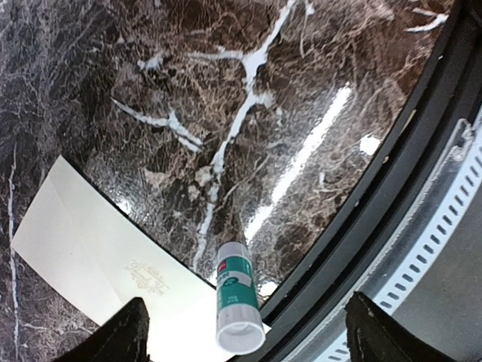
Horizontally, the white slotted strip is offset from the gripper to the right.
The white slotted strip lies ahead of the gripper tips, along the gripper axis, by one hundred one millimetres.
